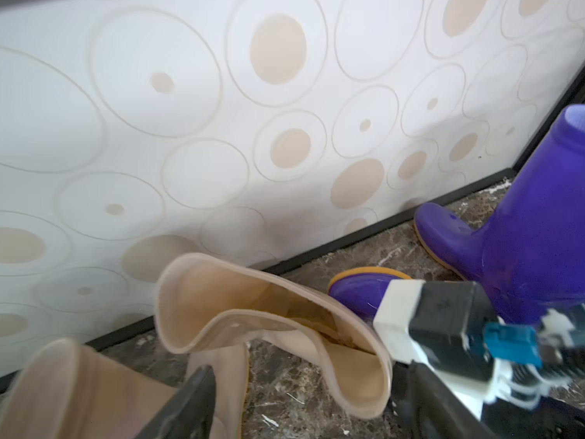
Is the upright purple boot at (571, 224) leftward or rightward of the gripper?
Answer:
Right
